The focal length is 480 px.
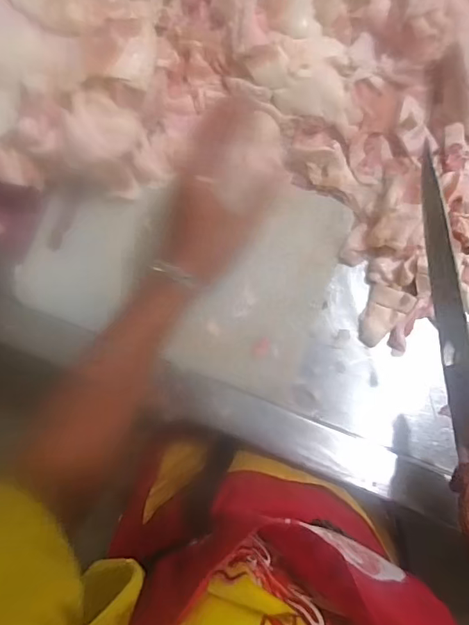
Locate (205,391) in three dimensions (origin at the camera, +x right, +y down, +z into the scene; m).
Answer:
(-0.033, 0.090, 0.548)

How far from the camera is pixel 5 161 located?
524 millimetres

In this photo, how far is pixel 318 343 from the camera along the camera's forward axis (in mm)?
547

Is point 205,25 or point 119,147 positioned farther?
point 205,25

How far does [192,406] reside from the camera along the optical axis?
55.0cm

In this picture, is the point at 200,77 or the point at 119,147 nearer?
the point at 119,147

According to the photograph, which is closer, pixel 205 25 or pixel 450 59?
pixel 450 59

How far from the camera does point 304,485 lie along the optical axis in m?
0.514

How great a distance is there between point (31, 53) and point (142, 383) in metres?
0.360

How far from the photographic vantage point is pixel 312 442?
53.3 centimetres

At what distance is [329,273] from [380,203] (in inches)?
3.66

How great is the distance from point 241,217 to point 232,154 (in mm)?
178

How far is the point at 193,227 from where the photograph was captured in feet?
1.315

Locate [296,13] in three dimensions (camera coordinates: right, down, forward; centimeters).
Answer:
(6.6, -31.4, 50.3)

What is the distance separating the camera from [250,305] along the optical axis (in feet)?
1.776

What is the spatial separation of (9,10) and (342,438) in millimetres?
571

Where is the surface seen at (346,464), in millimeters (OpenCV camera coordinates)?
(123, 167, 527)

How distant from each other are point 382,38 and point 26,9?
14.46 inches

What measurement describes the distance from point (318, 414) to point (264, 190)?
26.9 centimetres

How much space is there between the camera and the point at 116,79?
46.3 centimetres

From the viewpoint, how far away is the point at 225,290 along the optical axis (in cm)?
54.4
